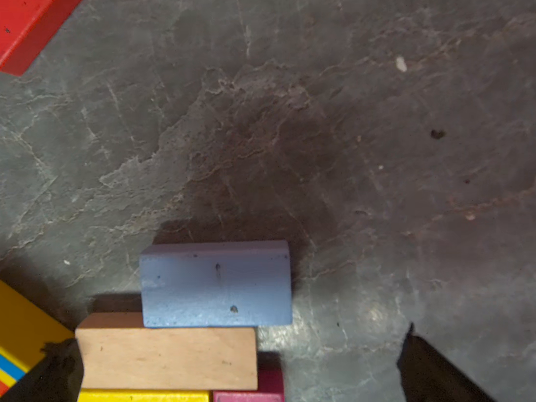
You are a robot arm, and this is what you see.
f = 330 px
Input: The blue block at (208,284) — how long is it?
Output: 5.9 centimeters
